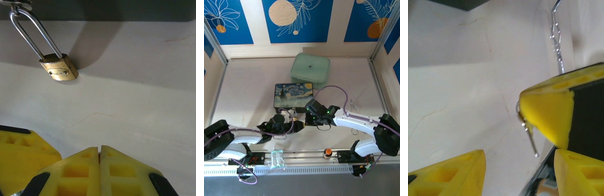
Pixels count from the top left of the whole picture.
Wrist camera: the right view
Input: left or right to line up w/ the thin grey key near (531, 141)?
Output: It's right for the thin grey key near (531, 141).
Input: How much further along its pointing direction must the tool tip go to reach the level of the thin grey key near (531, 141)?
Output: 4.8 in forward.
